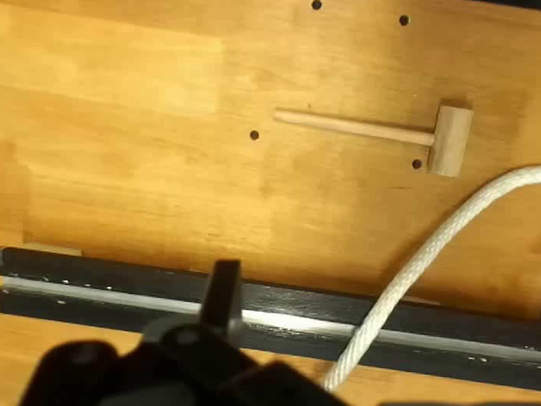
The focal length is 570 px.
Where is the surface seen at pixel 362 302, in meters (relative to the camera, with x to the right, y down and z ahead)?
(0.086, 0.094, 0.525)

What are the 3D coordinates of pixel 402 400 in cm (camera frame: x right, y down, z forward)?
(14.2, 21.3, 59.8)

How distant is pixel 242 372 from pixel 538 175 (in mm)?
493

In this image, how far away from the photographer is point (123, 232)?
600 millimetres

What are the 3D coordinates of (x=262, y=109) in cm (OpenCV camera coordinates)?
(-0.8, -9.0, 55.2)

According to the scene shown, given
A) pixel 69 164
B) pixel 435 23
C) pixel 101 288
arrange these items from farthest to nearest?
1. pixel 69 164
2. pixel 101 288
3. pixel 435 23

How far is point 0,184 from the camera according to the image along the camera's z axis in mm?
607

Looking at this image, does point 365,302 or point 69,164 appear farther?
point 69,164

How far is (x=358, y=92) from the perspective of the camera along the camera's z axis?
53.6 centimetres

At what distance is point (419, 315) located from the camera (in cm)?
52.1

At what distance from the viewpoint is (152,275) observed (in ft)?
1.782

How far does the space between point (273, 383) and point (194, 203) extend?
497 mm

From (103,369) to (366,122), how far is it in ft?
1.534

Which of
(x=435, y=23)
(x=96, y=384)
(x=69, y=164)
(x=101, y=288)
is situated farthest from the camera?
(x=69, y=164)

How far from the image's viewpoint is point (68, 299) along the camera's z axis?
22.12 inches

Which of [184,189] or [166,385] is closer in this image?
[166,385]

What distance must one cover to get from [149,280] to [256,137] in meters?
0.173

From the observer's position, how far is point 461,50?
0.515 metres

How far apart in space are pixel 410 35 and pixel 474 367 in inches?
12.39

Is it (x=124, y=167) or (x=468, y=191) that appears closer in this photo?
(x=468, y=191)

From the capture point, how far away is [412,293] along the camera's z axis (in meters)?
0.570

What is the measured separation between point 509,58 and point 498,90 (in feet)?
0.098

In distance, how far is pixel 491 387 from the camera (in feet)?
1.916
